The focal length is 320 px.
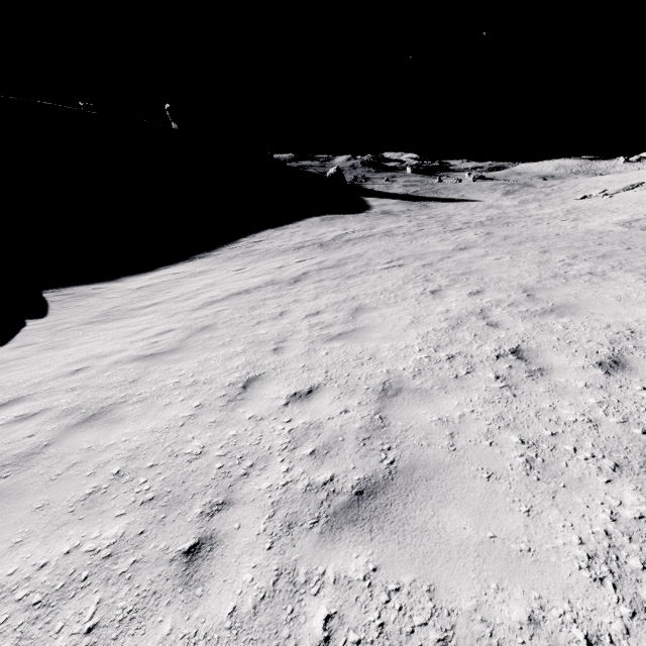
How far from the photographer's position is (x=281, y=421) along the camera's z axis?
4012 millimetres

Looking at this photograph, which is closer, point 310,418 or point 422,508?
point 422,508

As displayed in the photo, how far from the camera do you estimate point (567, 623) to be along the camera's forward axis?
1.81 metres

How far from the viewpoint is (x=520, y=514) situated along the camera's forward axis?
2451 mm

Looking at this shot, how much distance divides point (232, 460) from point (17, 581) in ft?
5.65

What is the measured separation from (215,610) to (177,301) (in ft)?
39.9

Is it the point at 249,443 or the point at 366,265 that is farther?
the point at 366,265

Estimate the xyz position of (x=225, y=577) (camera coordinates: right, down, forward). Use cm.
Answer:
(-68, 179, 226)

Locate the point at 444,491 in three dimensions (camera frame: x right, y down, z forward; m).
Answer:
(1.03, 1.42, 2.73)

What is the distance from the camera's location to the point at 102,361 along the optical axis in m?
7.04

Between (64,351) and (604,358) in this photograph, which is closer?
(604,358)

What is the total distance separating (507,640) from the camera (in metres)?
1.77

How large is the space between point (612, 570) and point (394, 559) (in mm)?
1339

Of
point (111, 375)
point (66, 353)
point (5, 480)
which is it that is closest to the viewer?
point (5, 480)

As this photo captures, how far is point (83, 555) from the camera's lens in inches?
99.9

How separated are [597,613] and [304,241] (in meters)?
23.0

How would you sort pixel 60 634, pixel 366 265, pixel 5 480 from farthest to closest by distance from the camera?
pixel 366 265, pixel 5 480, pixel 60 634

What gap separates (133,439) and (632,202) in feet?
109

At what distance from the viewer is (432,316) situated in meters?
7.00

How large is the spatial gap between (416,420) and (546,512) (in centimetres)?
142

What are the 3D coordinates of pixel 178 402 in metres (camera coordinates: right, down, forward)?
(-2.13, 1.17, 4.76)

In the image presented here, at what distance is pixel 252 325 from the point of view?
833 centimetres

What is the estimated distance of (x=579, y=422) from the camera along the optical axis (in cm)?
333
